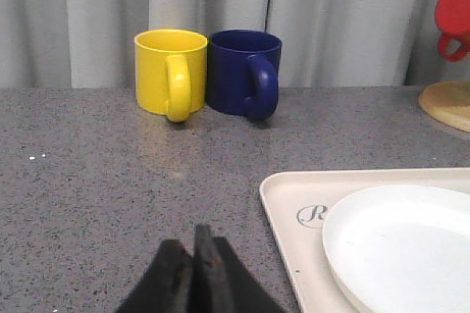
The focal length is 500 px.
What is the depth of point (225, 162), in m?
0.508
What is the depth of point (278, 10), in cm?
63.0
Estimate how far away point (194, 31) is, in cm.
64.7
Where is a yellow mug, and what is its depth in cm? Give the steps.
Position in the image: (168, 55)
Endpoints: (136, 75), (205, 75)
Apparent size = 205 - 136 = 69 px
Actual size ≈ 8.3 cm
Depth = focal length * actual size / apparent size = 500 * 8.3 / 69 = 60.1 cm
